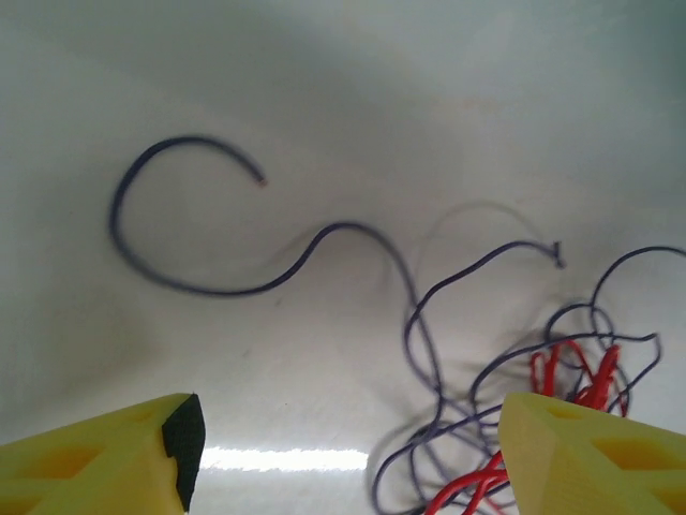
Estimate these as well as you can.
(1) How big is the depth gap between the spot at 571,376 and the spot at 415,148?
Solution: ~5.1cm
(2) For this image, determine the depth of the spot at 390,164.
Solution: ~13.1cm
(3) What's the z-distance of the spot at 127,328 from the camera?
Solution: ~10.2cm
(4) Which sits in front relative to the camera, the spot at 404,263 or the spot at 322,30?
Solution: the spot at 322,30
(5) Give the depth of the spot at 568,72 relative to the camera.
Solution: ~16.3cm
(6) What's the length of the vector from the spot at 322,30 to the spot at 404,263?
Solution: ~7.3cm
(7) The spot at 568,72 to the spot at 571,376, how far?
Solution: ~12.8cm
